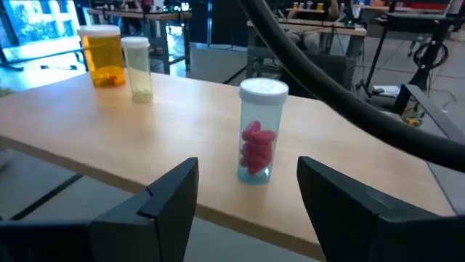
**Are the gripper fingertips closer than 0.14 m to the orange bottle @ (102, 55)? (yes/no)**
no

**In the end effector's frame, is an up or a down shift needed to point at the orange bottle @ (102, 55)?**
up

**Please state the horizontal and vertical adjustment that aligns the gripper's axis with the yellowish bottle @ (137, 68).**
0.108 m left, 0.029 m up

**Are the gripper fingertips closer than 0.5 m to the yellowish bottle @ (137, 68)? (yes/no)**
yes

